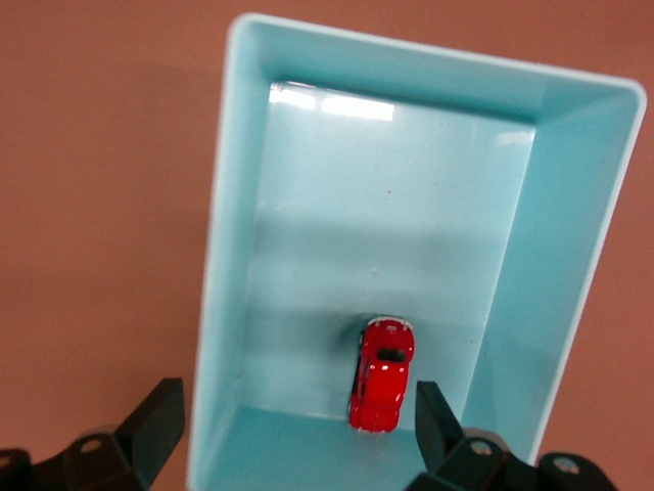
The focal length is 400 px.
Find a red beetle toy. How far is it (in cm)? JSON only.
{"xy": [386, 338], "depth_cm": 33.1}
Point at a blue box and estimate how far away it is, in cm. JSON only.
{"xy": [430, 186], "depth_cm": 33.5}
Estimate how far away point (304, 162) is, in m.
0.330
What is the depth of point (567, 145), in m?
0.285
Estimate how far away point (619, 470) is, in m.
0.398
